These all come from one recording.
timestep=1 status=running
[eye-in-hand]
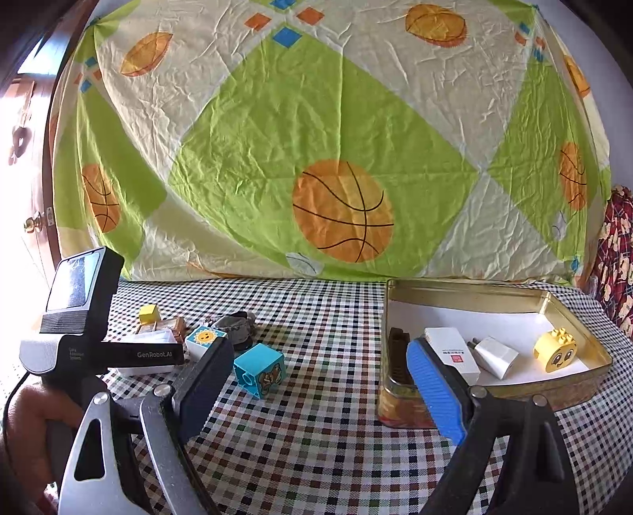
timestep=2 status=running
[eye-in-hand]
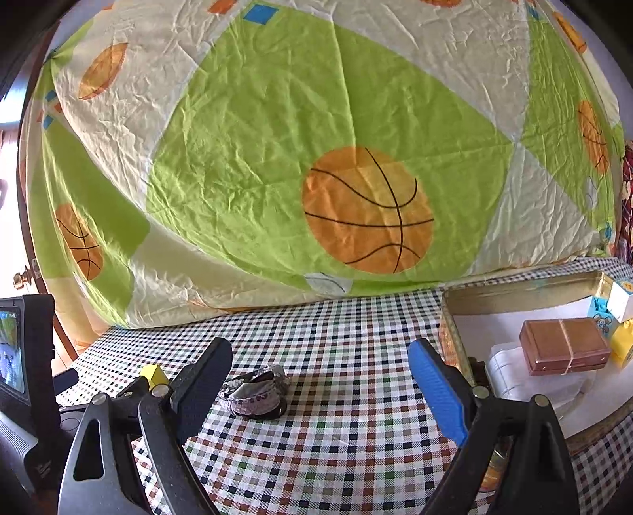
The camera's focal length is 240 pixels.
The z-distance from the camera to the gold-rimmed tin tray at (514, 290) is 21.5 centimeters.
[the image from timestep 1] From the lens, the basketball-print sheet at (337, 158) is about 32.5 centimeters away.
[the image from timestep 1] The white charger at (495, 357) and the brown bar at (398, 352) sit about 10.7 centimeters from each other.
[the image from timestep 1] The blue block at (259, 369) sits 19.4 centimeters from the camera.
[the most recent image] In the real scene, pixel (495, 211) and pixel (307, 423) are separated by 33.6 centimeters, point to point.
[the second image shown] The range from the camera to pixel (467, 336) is 21.6 centimeters.
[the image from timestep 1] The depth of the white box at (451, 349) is 20.4 centimeters.
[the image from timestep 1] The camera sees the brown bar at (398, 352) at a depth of 22.2 centimeters.
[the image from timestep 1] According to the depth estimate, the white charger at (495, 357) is 19.0 centimeters from the camera.
